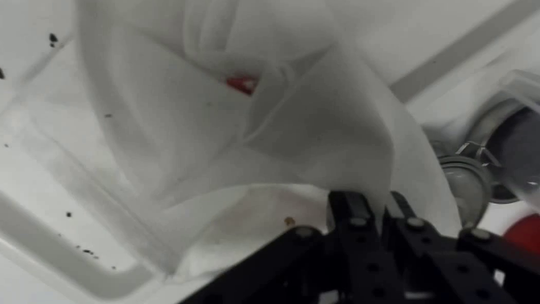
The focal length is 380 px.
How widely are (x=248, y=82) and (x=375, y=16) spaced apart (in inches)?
3.82

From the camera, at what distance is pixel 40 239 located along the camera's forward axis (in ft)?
0.858

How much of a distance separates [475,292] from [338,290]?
4.8 centimetres

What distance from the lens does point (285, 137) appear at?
179 millimetres

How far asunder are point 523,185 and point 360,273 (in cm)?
25.2

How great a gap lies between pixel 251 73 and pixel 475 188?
18.8 centimetres

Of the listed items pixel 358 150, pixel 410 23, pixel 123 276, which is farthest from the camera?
pixel 123 276

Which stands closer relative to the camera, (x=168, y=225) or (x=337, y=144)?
(x=337, y=144)

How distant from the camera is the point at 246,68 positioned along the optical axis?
0.234 metres

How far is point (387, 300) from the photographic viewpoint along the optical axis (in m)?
0.083

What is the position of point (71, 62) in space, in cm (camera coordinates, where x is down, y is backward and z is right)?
(-5.1, -22.6, -11.3)

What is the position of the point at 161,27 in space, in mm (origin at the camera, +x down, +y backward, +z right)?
(-72, -226, -62)

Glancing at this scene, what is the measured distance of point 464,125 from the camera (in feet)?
1.010

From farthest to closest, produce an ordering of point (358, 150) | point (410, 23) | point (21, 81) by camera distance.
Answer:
point (410, 23), point (21, 81), point (358, 150)

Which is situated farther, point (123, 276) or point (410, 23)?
point (123, 276)

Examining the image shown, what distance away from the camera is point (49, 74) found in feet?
0.743

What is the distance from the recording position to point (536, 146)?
0.263 metres

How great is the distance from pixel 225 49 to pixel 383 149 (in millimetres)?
124

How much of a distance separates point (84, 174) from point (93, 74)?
68 millimetres

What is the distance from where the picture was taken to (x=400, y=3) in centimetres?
25.0

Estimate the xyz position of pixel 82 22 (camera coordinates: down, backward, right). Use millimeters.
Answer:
(-71, -217, -102)

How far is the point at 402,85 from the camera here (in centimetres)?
27.6
